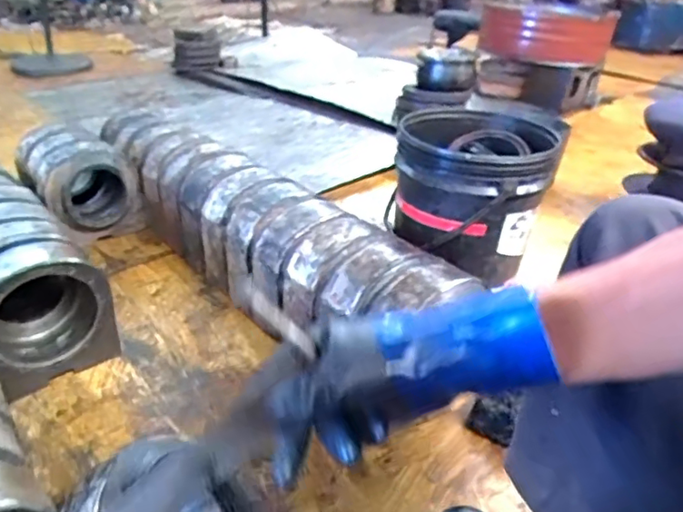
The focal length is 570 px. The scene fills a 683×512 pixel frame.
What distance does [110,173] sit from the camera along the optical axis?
1.44m

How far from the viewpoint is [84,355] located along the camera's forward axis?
3.354 ft

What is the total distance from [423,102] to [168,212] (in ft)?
4.19

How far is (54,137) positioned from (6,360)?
29.17 inches

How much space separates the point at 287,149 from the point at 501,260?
133.0 cm

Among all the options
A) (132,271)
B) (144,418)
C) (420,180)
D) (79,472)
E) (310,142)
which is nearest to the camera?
(79,472)

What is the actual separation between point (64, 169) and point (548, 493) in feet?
4.01

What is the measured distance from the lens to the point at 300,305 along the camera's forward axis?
3.279ft

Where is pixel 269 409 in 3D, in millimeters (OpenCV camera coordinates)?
(-52, 109, 405)

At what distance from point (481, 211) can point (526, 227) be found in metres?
0.13

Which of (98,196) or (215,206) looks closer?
(215,206)

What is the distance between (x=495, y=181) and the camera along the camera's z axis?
1032 millimetres

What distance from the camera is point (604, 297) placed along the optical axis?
1.281 feet

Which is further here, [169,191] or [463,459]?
[169,191]

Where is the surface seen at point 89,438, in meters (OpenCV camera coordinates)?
(-0.403, 0.293, 0.889)

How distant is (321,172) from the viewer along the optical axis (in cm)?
201.1

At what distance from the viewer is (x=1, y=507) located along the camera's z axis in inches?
20.27

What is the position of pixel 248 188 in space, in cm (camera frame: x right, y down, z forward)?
(-19.9, -14.4, 121.0)

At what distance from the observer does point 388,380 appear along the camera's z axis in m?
0.39

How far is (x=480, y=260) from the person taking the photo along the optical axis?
1.14 meters

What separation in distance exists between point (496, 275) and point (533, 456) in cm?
58.0

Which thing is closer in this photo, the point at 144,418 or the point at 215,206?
the point at 144,418

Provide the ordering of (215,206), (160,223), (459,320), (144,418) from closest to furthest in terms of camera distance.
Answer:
(459,320) < (144,418) < (215,206) < (160,223)
